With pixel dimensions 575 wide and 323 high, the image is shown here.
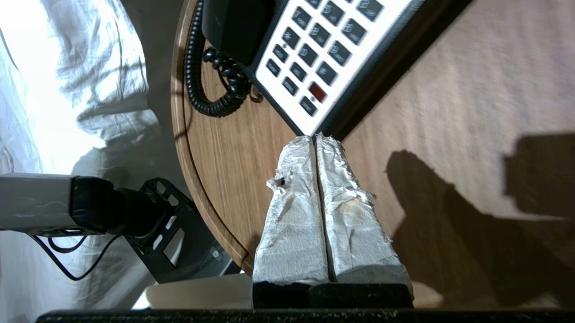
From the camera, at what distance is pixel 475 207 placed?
0.174 m

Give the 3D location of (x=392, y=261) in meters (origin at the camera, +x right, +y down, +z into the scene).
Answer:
(0.028, 0.027, 0.077)

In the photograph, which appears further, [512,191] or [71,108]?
[71,108]

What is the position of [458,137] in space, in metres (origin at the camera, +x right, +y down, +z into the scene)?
(0.104, -0.016, 0.176)

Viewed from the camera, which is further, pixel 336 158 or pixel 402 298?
pixel 336 158

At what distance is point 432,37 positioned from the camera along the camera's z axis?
18.0 centimetres

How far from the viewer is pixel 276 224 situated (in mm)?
84

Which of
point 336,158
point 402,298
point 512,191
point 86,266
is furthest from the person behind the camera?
point 86,266

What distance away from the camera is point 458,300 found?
18.8cm

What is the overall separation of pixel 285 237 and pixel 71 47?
0.519m

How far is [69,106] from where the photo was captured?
1.578ft

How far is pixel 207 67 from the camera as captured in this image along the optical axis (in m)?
0.328

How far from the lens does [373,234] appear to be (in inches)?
3.29

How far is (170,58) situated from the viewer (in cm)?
54.7

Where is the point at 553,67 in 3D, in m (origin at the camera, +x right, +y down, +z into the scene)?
(0.133, -0.048, 0.143)

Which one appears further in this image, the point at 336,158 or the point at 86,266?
the point at 86,266

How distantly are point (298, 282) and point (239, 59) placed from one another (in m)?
0.203

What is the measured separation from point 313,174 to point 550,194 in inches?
5.47

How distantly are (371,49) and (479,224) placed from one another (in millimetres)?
124

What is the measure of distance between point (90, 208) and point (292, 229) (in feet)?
1.583

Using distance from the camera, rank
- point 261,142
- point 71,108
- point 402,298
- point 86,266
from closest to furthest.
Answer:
1. point 402,298
2. point 261,142
3. point 71,108
4. point 86,266

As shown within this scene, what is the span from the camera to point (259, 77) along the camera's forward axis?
9.37 inches

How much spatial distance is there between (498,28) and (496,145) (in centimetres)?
6.4
